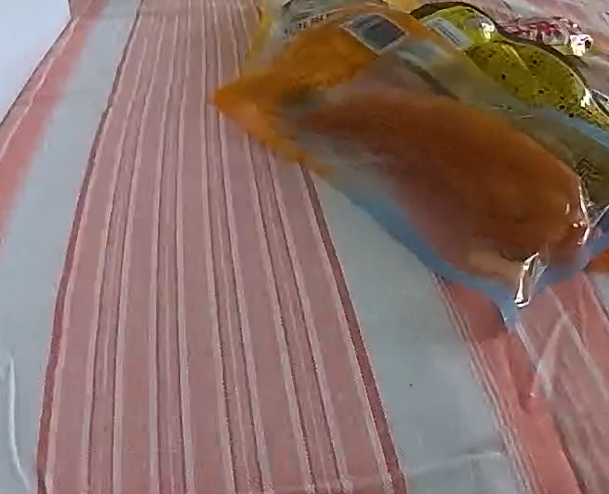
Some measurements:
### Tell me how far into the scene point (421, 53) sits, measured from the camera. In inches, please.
8.8 inches

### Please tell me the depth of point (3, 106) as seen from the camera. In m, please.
0.254 metres

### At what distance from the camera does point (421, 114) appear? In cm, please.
19.7 centimetres

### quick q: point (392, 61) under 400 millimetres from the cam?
yes

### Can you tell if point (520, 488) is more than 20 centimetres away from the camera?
no

